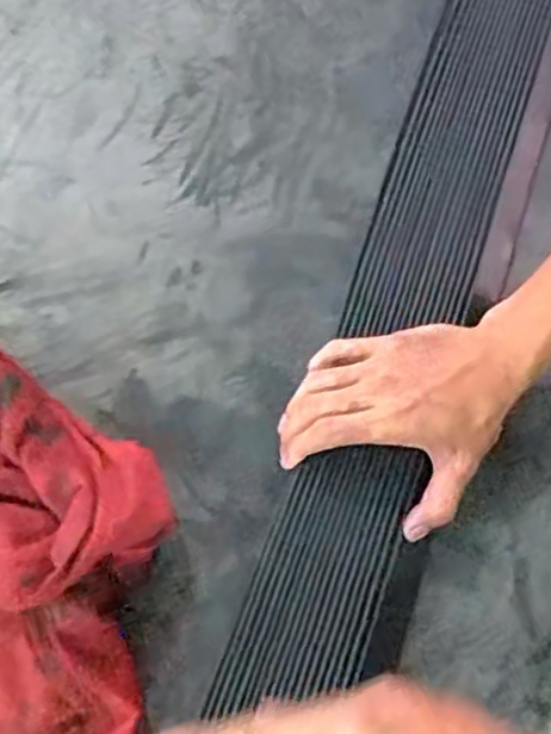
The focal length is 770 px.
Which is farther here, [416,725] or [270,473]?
[270,473]

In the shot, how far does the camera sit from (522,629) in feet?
1.547

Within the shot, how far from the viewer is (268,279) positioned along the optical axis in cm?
59.2

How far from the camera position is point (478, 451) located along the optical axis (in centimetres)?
48.1

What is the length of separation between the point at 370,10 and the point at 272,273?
0.299 metres

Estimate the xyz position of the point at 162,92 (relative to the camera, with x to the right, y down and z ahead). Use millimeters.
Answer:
(-88, -228, 671)

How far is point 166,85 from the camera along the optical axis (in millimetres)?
673

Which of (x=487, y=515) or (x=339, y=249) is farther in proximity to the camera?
(x=339, y=249)

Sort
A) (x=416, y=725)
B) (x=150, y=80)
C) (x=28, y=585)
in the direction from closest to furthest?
(x=416, y=725), (x=28, y=585), (x=150, y=80)

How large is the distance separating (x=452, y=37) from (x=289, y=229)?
0.252 meters

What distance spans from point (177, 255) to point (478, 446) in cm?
27.4

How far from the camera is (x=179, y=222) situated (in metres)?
0.620

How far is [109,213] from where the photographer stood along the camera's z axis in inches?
24.69

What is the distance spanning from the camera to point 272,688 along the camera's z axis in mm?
469

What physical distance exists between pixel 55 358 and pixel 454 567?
0.313 metres

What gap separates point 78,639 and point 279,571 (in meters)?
0.126

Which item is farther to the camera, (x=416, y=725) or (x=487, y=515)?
(x=487, y=515)

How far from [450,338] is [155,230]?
0.823 feet

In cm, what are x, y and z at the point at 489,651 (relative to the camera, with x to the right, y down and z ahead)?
(13.7, 18.1, 46.6)

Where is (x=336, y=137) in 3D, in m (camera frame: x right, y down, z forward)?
(0.056, -0.192, 0.654)

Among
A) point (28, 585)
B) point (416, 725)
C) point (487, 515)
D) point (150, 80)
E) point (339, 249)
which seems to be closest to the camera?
point (416, 725)

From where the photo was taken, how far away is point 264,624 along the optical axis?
48.9 cm

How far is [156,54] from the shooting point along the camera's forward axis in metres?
0.691
